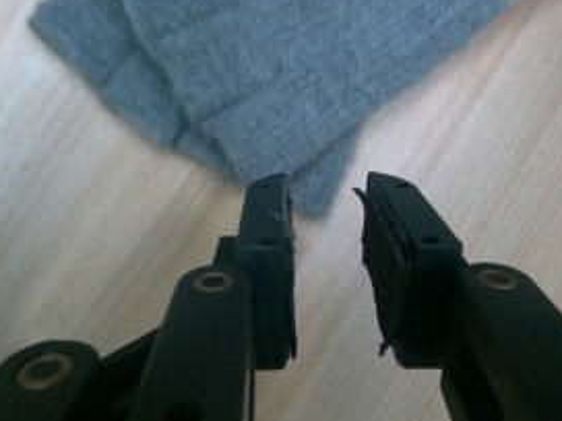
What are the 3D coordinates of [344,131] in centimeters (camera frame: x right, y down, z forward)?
(1.9, -2.4, 13.7)

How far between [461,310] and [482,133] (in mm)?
94

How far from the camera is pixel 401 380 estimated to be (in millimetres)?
142

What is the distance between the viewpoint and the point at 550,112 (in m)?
0.153

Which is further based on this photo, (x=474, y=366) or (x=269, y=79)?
(x=269, y=79)

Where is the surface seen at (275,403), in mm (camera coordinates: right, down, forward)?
(-1, 59, 135)

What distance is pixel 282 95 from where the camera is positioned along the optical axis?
133mm

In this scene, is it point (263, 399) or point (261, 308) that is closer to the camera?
point (261, 308)

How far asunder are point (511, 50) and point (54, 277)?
0.160 meters

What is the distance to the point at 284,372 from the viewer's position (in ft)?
0.444

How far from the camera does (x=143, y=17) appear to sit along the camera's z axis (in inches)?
4.98

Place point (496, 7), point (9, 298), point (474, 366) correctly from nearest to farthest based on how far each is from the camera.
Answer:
1. point (474, 366)
2. point (9, 298)
3. point (496, 7)

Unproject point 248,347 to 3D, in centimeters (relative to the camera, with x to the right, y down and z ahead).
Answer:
(-0.4, 1.9, 6.2)

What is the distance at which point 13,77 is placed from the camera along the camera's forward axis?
0.407 ft

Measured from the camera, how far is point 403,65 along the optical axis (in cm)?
13.9

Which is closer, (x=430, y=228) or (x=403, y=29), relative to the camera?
(x=430, y=228)

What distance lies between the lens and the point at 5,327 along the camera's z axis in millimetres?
123

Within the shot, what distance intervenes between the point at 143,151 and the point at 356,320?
8.2 cm

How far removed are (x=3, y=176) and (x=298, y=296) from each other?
0.089 meters

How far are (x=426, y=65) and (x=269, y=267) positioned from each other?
3.79 inches

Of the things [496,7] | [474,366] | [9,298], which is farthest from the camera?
[496,7]

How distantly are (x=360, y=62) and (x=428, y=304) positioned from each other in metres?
0.084

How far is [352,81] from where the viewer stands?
0.136 meters
